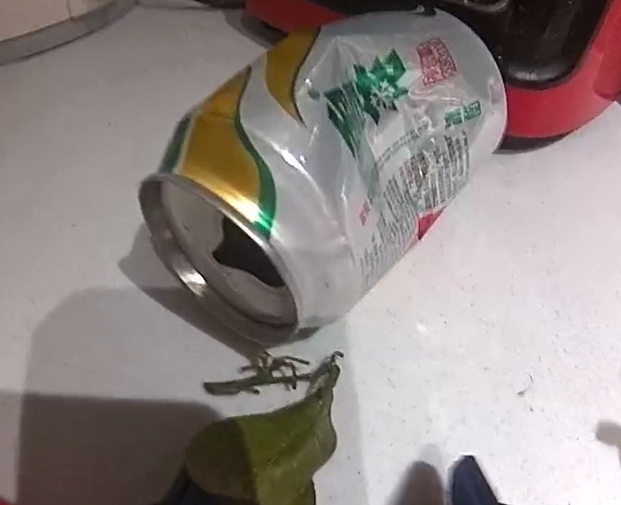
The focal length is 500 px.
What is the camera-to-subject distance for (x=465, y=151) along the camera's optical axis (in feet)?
0.489

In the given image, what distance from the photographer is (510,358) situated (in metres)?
0.148

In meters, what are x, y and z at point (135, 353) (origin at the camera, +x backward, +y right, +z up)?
(-0.140, -0.052, -0.028)

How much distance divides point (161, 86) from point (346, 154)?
15.8 centimetres

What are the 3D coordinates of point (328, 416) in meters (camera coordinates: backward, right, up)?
(-0.128, 0.005, -0.043)

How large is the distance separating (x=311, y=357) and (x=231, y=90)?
77mm

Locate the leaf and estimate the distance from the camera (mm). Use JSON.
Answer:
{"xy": [264, 461], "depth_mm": 104}

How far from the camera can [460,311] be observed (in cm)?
15.8

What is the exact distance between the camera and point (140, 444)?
12.2 cm

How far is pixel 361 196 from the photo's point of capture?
116 millimetres

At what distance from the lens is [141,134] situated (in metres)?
0.207

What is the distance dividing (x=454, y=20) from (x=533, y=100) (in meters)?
0.067

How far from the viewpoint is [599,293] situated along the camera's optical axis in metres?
0.170

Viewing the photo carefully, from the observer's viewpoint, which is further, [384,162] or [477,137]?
[477,137]

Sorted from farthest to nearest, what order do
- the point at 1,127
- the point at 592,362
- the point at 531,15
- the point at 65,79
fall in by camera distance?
the point at 65,79 → the point at 1,127 → the point at 531,15 → the point at 592,362

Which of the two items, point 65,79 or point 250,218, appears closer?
point 250,218

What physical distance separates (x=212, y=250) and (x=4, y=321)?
8.1 cm

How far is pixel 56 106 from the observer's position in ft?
0.727
